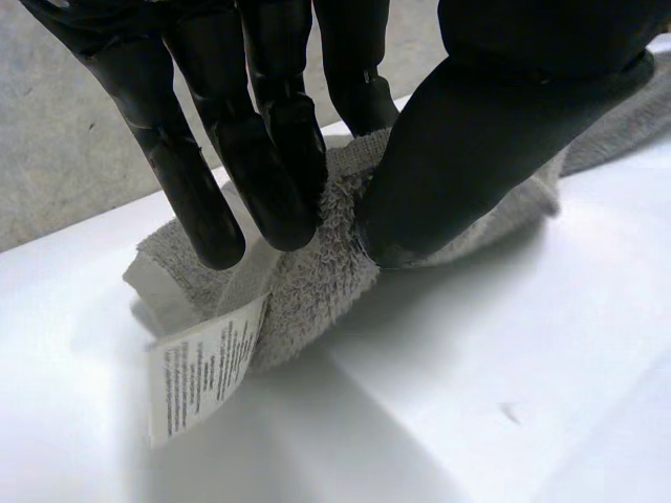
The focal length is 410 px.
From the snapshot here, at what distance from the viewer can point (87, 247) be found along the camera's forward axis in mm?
426

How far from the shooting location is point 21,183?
0.473 metres

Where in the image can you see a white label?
(204,367)

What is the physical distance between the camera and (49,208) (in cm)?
49.4

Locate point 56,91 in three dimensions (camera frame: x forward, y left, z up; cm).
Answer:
(46.5, 32.0, 18.7)

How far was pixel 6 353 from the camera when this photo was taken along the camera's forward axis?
0.284 metres

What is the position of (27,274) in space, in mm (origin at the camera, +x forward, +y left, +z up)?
(402, 304, -19)

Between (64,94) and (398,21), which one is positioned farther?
(398,21)

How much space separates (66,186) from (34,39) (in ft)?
0.523

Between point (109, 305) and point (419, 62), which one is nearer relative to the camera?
point (109, 305)

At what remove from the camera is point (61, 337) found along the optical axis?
287 mm

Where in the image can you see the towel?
(316, 284)

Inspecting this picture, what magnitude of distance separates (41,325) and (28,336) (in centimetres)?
1.3

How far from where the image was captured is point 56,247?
0.447m

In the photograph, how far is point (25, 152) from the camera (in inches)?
18.37

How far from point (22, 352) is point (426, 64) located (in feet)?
2.349

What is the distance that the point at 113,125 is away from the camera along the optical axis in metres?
0.504

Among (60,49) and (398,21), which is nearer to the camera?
(60,49)
